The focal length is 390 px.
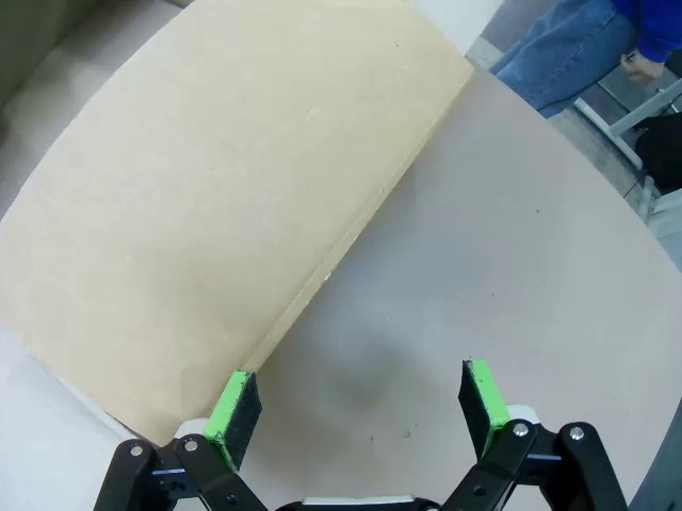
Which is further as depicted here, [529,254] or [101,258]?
[529,254]

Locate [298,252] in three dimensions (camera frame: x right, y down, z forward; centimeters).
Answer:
(-1.7, -0.5, 15.0)

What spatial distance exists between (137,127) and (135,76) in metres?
0.022

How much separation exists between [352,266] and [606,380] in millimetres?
256

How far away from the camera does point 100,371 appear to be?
124 mm

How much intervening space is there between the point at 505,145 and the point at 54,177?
1.040ft

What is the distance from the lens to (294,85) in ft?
0.473

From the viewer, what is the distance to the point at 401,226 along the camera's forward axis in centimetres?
27.4

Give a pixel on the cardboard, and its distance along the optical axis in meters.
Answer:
[214,192], 0.137 meters

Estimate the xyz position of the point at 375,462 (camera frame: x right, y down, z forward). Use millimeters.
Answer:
(24, 139, 246)

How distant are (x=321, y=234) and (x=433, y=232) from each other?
14.5cm

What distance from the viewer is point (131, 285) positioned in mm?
128

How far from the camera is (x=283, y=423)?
0.797 feet

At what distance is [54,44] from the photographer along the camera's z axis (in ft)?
0.822

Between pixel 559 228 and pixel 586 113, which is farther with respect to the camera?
pixel 586 113

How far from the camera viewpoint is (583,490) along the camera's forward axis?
2.68 inches

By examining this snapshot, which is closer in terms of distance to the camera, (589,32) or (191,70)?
(191,70)

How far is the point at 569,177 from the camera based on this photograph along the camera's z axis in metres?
0.305
